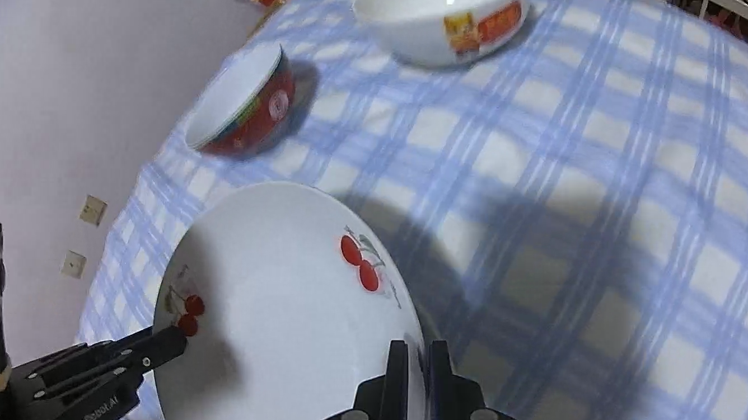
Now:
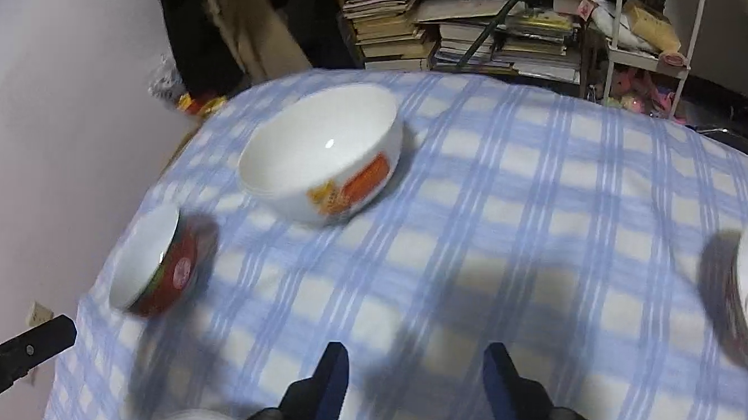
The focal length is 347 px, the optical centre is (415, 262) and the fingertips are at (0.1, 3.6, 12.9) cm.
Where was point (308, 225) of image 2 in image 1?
[424, 68]
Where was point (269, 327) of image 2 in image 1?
[377, 158]
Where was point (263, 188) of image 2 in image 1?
[386, 18]
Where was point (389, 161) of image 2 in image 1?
[521, 14]
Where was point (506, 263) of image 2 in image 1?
[630, 125]
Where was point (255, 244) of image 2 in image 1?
[361, 86]
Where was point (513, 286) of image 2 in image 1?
[637, 146]
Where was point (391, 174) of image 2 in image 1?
[517, 30]
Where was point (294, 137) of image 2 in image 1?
out of view
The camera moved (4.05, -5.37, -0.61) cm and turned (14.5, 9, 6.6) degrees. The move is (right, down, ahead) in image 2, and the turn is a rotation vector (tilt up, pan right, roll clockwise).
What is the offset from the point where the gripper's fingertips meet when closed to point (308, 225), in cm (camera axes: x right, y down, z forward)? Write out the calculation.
Same point in image 1: (424, 68)
Lens distortion: too large to triangulate
Depth by eye ≈ 25.7 cm
Right of the camera ≈ -8.2 cm
Down from the camera ≈ -2.9 cm
Offset = (right, down, depth) - fingertips = (-8.2, -2.9, 25.7) - (0.1, 3.6, 12.9) = (-8.3, -6.5, 12.8) cm
If I closed now, would that point be between the fingertips? no
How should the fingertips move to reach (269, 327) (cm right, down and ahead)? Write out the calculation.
Same point in image 1: (377, 158)
Lens distortion: too large to triangulate
Depth by eye ≈ 23.2 cm
Right of the camera ≈ -10.6 cm
Down from the camera ≈ 4.7 cm
Offset = (right, down, depth) - fingertips = (-10.6, 4.7, 23.2) - (0.1, 3.6, 12.9) = (-10.7, 1.1, 10.3) cm
If I closed now, would that point be between the fingertips? no
